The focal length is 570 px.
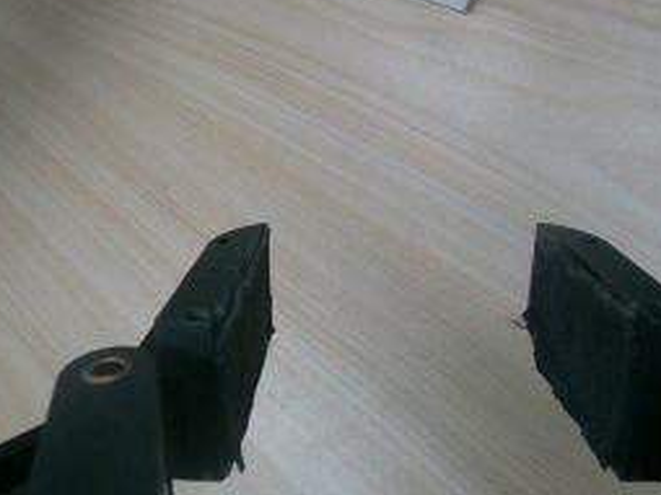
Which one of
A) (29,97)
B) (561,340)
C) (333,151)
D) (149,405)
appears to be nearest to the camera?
(149,405)

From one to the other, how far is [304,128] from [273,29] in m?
0.054

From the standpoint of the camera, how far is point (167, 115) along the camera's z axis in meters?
0.241

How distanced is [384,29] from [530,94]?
65 mm

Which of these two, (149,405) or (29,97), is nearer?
(149,405)

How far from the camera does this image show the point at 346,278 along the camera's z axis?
18.7cm

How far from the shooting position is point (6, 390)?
22.1 cm

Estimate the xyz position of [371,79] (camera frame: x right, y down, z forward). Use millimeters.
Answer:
(16, -64, 210)

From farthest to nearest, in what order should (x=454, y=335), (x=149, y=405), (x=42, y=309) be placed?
(x=42, y=309) → (x=454, y=335) → (x=149, y=405)

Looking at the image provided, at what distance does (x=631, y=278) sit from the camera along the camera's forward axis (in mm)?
77

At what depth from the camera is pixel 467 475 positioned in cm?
15.5

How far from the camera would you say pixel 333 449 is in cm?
17.0

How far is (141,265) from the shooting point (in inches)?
8.60

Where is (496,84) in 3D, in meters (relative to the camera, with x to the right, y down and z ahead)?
(0.058, -0.057, 0.191)

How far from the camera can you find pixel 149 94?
0.817 ft

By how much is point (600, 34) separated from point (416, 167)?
76mm

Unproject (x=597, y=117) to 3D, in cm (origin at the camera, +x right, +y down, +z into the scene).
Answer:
(8.5, -4.1, 17.4)

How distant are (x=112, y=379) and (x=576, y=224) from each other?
142 mm

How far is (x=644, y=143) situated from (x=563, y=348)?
4.30 inches

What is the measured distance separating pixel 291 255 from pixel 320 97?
0.211 feet

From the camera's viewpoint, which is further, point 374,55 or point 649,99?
point 374,55

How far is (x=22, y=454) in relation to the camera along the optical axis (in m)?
0.066

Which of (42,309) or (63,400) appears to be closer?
(63,400)
